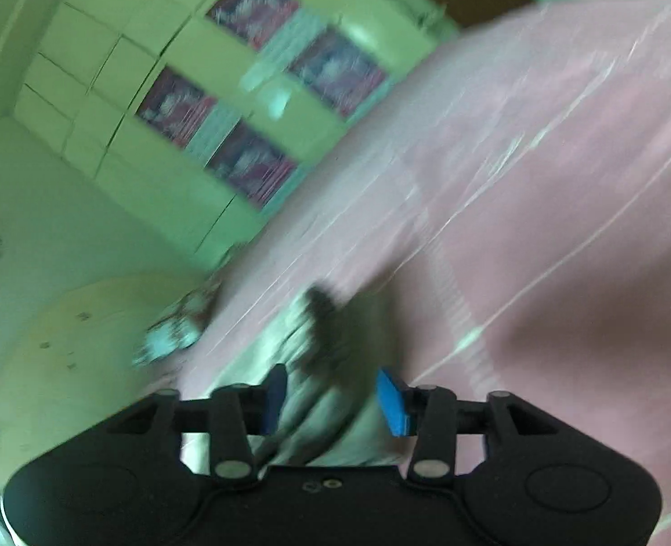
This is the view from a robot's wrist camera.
Input: Tell me the distance from the viewpoint to the spot at (589, 352). [meters] Answer in a sentence.
Output: The spot at (589, 352) lies at roughly 0.11m from the camera.
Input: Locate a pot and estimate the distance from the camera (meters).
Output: I'd need a view that shows the pot, and this one doesn't.
Input: Which is at less depth: the pink bedsheet near (545, 204) or the spot at (81, 346)? Answer in a sentence.
Output: Of the pink bedsheet near (545, 204) and the spot at (81, 346), the camera is closer to the pink bedsheet near (545, 204).
